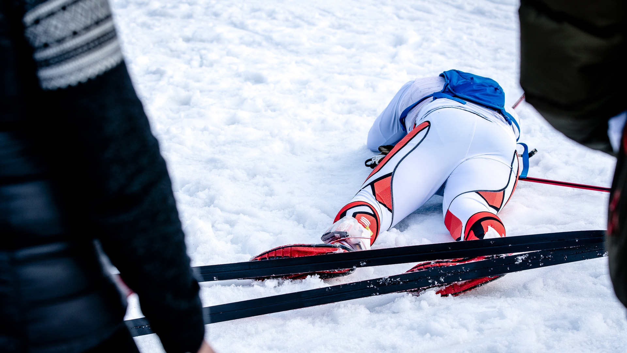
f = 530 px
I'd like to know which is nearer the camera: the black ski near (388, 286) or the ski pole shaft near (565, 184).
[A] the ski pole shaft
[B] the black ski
[B]
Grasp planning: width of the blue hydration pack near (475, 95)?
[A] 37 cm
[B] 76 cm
[A]
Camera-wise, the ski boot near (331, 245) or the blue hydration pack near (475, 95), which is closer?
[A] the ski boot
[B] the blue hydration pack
[A]
